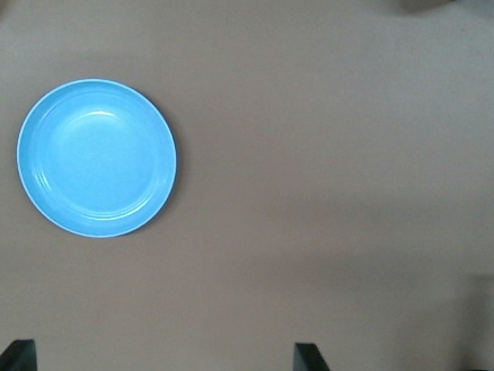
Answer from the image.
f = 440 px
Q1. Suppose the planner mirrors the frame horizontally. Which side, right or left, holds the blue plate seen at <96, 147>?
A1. right

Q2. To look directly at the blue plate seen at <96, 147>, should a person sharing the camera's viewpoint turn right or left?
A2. left

